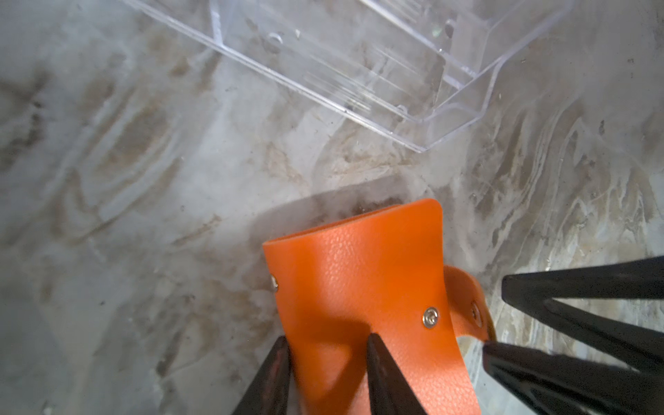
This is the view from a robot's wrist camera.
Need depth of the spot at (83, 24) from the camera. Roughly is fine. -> 8 centimetres.
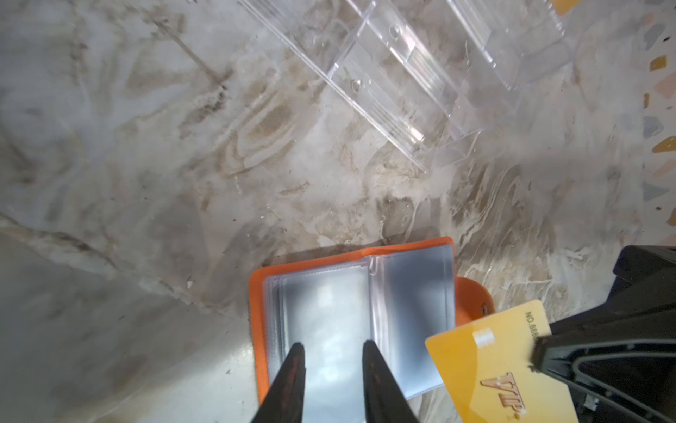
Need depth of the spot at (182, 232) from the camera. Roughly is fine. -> 11 centimetres.
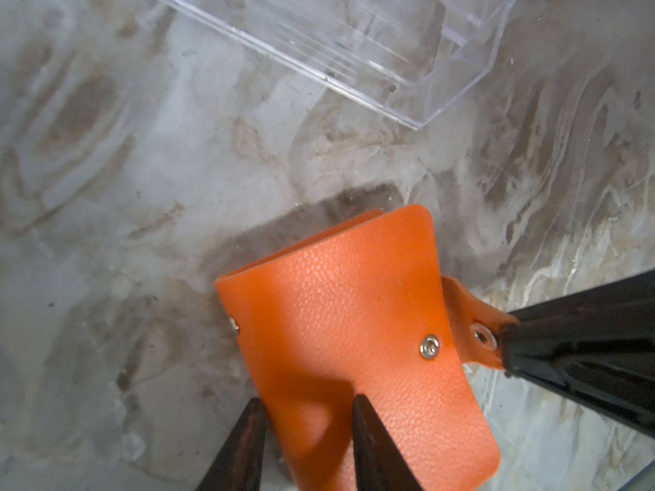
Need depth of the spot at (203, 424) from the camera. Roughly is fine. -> 9 centimetres.
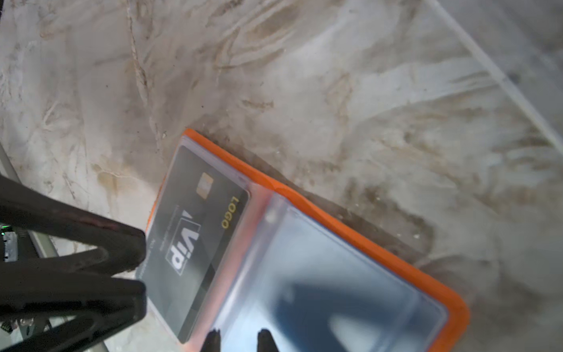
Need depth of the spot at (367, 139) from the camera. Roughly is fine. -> 11 centimetres.
